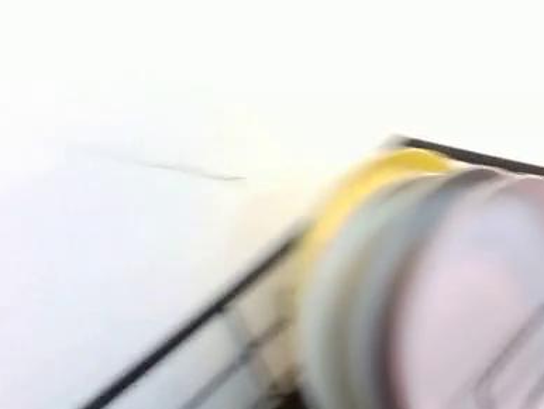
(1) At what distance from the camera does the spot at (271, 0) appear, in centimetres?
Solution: Depth: 61.1 centimetres.
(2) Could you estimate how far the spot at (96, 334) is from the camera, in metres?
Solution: Roughly 0.545 metres.
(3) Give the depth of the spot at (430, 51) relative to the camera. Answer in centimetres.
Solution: 75.7 centimetres, roughly.
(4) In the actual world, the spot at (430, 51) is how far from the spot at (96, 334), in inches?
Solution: They're about 15.5 inches apart.
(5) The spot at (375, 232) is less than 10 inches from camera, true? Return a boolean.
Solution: False
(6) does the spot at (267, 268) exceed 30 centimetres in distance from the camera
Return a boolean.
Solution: True
